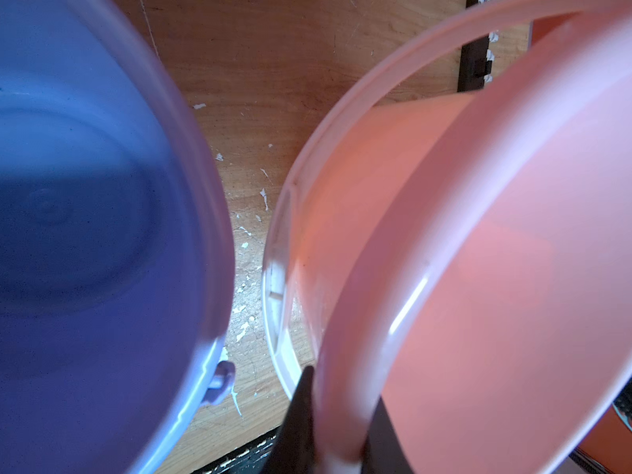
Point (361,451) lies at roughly 65 millimeters from the camera.
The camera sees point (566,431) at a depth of 152 millimeters.
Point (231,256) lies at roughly 103 millimeters from the camera.
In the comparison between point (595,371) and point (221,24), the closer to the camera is point (595,371).
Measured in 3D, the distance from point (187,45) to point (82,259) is 187 millimeters.
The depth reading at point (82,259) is 230 millimeters.
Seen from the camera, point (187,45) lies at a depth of 231 millimeters.
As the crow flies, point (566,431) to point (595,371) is 38 millimeters.
